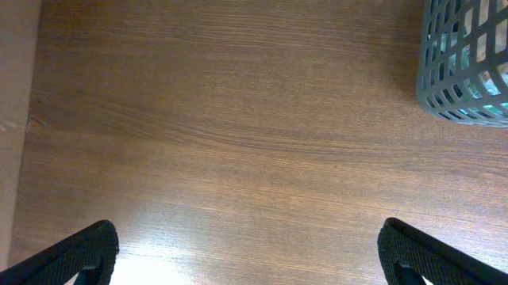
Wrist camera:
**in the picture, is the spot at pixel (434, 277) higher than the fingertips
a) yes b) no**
b

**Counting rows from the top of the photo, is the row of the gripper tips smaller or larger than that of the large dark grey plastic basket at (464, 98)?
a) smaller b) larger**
b

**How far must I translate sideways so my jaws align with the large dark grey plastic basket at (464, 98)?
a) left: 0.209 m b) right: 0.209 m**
b

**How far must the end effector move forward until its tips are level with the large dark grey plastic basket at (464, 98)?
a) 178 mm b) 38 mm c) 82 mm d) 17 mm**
a

